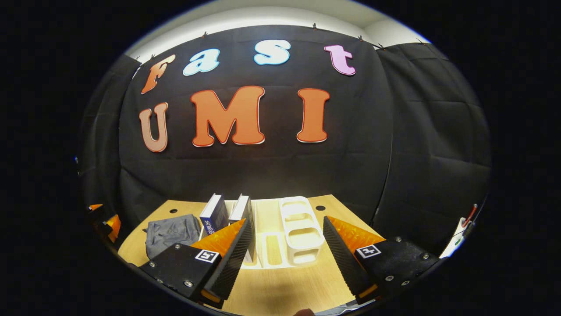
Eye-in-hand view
farthest of the bookshelf @ [297, 232] and point [193, 190]	Point [193, 190]
the books @ [213, 214] z distance from camera	32.0 centimetres
measured distance the books @ [213, 214] to point [185, 231]	33.3 centimetres
point [338, 165] depth	78.5 centimetres
point [185, 231] camera distance	43.9 centimetres
